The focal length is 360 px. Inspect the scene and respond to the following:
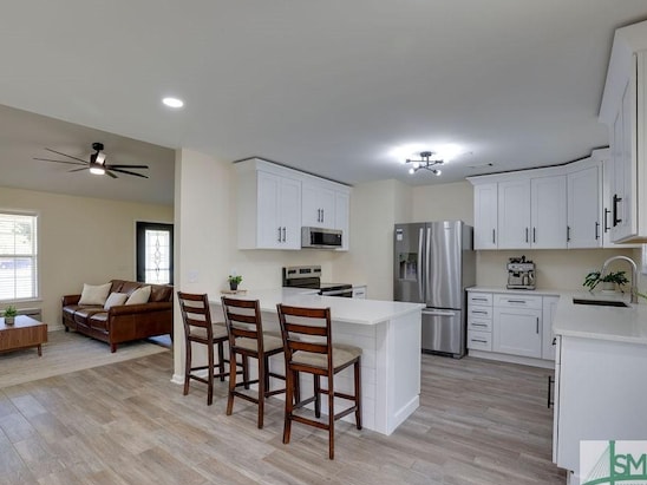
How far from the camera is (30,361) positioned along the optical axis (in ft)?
14.8

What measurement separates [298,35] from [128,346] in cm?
509

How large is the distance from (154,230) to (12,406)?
514 centimetres

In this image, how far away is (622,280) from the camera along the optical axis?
392cm

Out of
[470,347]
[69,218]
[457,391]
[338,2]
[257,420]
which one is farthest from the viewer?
[69,218]

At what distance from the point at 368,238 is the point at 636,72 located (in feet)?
13.2

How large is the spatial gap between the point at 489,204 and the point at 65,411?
17.0 feet

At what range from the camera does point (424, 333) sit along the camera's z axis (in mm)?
4871

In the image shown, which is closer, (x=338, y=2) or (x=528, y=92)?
(x=338, y=2)

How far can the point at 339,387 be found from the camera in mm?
2959

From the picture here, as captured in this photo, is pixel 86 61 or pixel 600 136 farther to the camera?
pixel 600 136

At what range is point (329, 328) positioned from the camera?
2355 mm

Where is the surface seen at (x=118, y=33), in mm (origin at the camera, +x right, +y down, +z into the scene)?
(-1037, -1060, 1842)

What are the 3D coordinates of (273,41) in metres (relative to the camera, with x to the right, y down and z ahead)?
(-0.26, -1.06, 1.91)

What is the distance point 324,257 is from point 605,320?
408 centimetres

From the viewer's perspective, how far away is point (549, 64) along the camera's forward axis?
81.4 inches

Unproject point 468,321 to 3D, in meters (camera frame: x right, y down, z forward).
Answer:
(1.93, 1.05, 4.74)

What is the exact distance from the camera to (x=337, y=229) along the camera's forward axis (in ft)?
17.8

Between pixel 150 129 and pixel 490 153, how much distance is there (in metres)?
3.44

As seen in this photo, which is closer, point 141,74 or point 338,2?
point 338,2

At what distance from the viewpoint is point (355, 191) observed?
571 cm

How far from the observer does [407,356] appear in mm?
2982

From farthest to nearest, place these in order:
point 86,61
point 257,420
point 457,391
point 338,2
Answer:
point 457,391
point 257,420
point 86,61
point 338,2
